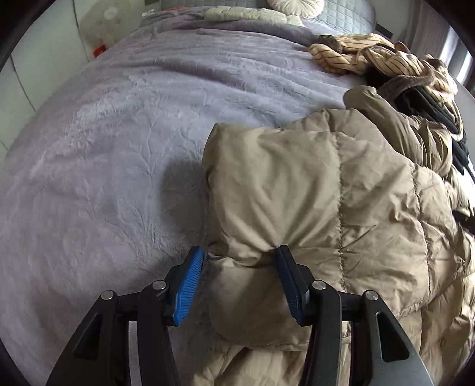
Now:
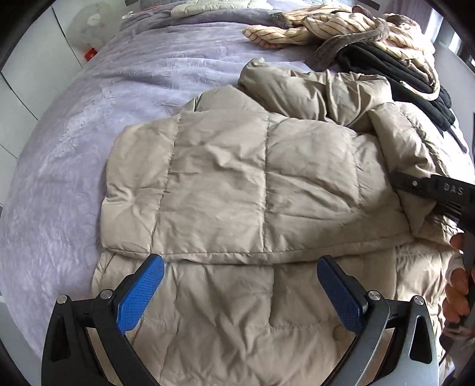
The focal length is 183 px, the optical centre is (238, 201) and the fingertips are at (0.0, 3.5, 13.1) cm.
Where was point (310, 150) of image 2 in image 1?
[438, 200]
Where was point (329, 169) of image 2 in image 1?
[447, 217]
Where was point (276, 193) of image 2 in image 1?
[432, 241]
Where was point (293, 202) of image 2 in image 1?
[439, 248]
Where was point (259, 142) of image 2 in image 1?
[412, 189]
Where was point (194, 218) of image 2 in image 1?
[393, 279]
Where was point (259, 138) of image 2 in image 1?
[411, 186]
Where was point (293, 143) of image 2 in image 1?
[429, 193]
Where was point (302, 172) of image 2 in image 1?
[439, 222]
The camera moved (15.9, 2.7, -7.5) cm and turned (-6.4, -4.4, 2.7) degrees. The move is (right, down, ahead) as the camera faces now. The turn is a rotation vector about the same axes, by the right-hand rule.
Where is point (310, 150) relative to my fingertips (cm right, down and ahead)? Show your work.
Same point in image 1: (438, 200)
Lens distortion: too large to triangulate
Depth by eye ≈ 16.3 cm
Right of the camera ≈ 6.9 cm
Down from the camera ≈ -4.9 cm
From the fingertips = (right, down, depth) − fingertips = (6.9, -4.9, 16.3) − (0.0, 3.5, 13.1) = (6.9, -8.4, 3.2) cm
Between the fingers? no
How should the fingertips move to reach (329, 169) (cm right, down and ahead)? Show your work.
Same point in image 1: (447, 217)
Lens distortion: too large to triangulate
Depth by eye ≈ 15.4 cm
Right of the camera ≈ 8.5 cm
Down from the camera ≈ -3.0 cm
From the fingertips = (right, down, depth) − fingertips = (8.5, -3.0, 15.4) − (0.0, 3.5, 13.1) = (8.5, -6.5, 2.3) cm
Between the fingers? no
